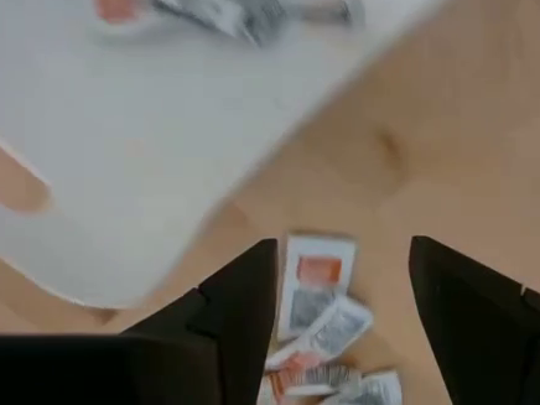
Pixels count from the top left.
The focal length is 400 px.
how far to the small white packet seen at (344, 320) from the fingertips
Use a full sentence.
Measured at the fingertips, my distance to the small white packet seen at (344, 320) is 0.108 metres.
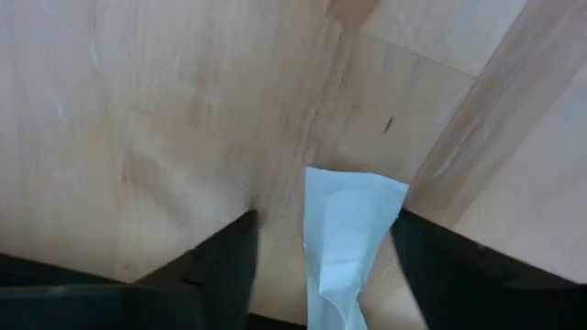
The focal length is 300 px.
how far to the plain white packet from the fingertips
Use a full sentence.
Measured at the fingertips, my distance to the plain white packet is 0.019 metres.
